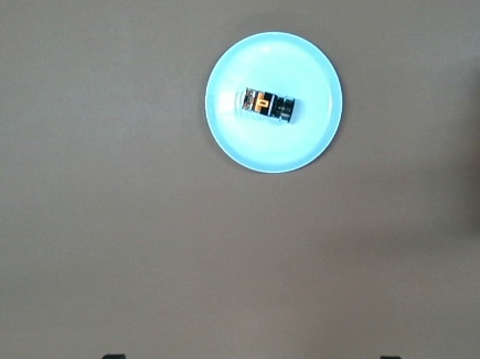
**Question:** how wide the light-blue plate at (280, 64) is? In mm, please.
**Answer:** Roughly 185 mm

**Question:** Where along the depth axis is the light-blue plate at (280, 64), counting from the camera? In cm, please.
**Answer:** Roughly 57.5 cm

